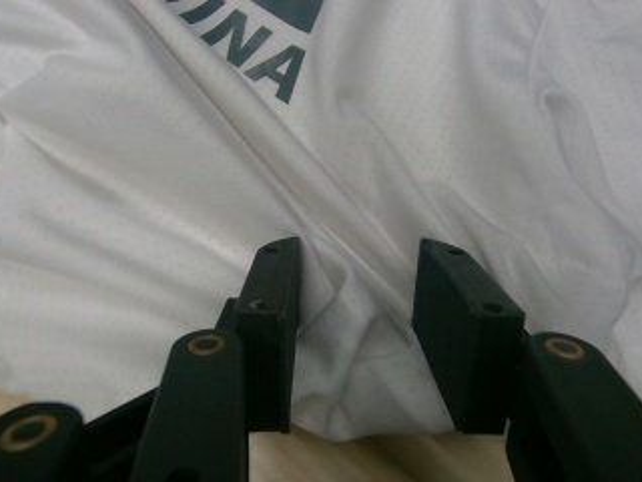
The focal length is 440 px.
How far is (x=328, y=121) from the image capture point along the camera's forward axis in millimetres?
134

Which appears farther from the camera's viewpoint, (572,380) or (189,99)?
(189,99)

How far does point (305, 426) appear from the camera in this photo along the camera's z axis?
10.3 cm

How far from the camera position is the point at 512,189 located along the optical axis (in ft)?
0.418

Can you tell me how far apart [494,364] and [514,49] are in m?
0.113

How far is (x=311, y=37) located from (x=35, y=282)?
11.0cm

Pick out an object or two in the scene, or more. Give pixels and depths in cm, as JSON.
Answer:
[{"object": "dark lettering", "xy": [269, 67], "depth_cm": 14.2}]

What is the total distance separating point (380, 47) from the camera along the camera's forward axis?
14.0cm

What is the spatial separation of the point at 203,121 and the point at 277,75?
0.116 feet

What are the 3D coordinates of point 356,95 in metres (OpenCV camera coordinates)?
(0.011, -0.045, 0.136)

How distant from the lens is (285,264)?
9.0 cm

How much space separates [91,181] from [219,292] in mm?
50

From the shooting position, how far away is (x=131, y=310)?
109mm

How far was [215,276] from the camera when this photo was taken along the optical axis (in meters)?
0.110

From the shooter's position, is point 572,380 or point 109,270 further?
point 109,270

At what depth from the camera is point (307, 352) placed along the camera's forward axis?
0.357 ft

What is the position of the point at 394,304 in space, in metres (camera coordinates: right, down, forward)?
(0.019, 0.017, 0.117)
